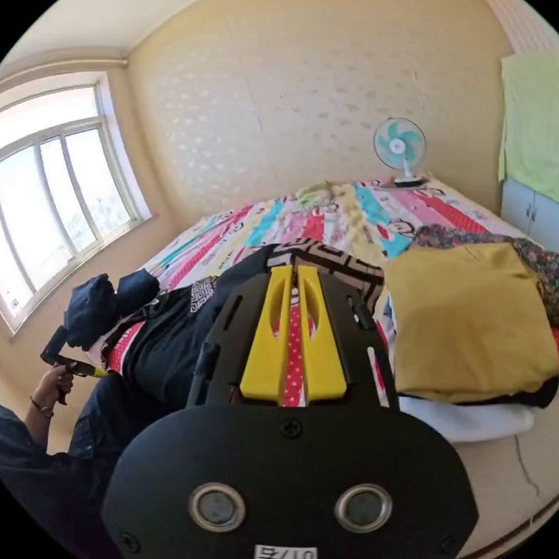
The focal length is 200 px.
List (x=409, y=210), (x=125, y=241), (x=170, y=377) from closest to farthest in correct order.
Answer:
(x=170, y=377) < (x=409, y=210) < (x=125, y=241)

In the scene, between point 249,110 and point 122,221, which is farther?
point 122,221

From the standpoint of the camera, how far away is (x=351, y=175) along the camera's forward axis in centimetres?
131.6

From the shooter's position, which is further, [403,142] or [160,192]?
[160,192]

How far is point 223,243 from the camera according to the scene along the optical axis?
1.072 m

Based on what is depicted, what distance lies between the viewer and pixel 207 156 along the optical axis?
1.500m

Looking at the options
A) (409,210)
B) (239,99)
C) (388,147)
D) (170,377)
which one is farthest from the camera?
(239,99)

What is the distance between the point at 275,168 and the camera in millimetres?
1442

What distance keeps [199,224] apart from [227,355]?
6.106ft

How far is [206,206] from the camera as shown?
5.944ft

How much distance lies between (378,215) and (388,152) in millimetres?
560

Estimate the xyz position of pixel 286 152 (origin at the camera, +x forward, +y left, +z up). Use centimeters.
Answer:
(134.1, -4.0, 95.8)

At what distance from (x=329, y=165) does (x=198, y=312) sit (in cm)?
133.9

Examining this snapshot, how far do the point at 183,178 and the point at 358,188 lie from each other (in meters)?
1.580

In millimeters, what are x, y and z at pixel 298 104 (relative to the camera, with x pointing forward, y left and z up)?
(1092, -115, 1233)

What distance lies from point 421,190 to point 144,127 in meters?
2.446

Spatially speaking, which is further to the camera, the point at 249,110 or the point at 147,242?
the point at 147,242

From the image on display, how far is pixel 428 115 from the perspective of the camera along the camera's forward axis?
32.65 inches

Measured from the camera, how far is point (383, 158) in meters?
1.030

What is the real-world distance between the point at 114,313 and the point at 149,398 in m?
0.470

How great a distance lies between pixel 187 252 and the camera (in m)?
1.146

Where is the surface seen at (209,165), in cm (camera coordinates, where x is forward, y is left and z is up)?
(155.2, 62.9, 99.0)

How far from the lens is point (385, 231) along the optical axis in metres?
0.656
